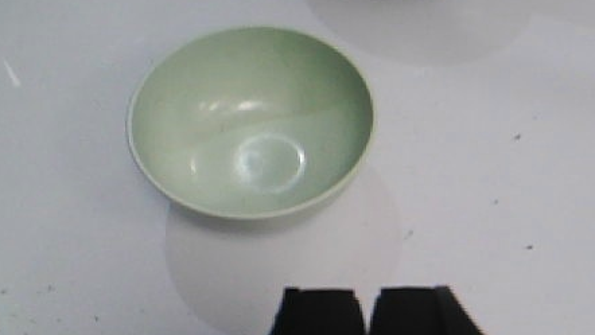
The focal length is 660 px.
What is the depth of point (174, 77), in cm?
39.5
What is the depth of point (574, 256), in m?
0.39
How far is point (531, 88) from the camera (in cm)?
45.7
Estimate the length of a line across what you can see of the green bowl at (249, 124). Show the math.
True size ≈ 13.3 cm
Edge pixels: (127, 123), (372, 123)
Size in pixels = 372 − 127 = 245 px
